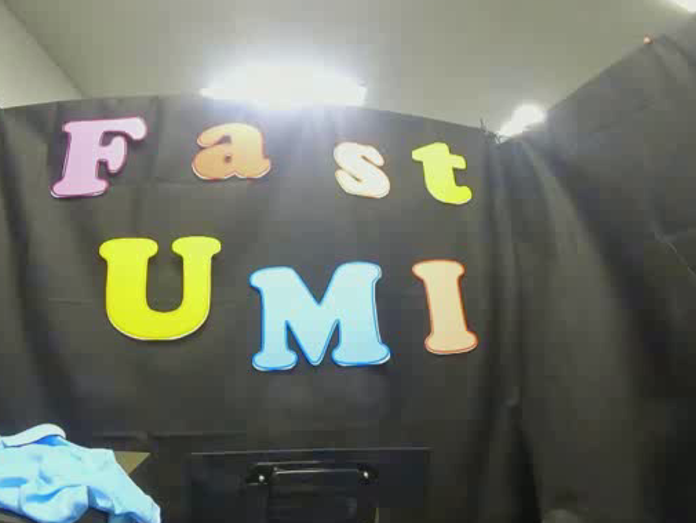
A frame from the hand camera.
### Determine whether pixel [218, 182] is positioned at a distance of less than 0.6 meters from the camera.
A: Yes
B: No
B

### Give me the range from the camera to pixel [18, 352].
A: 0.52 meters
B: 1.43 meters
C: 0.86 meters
C

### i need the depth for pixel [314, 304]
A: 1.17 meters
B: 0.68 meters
A

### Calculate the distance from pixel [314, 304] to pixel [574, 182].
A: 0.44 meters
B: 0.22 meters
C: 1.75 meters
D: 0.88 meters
D

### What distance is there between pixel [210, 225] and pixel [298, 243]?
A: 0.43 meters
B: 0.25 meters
B

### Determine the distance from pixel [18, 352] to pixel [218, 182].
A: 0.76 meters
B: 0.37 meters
A

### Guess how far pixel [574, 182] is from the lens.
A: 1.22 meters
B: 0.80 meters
A

